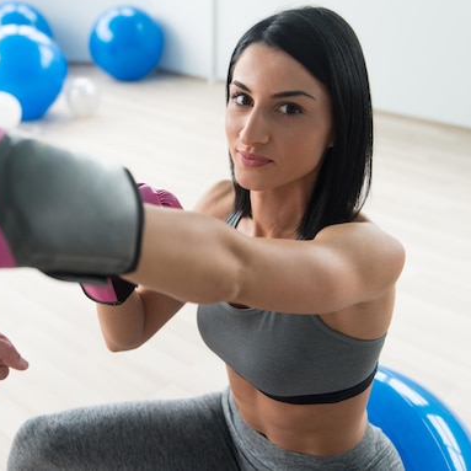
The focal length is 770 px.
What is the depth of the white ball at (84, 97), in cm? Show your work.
Endpoints: (82, 76), (82, 118)
Physical size ≈ 24.1 cm
Size in pixels = 118 - 76 = 42 px
Distance from the camera = focal length · physical size / size in pixels = 770 · 24.1 / 42 = 441.8 cm
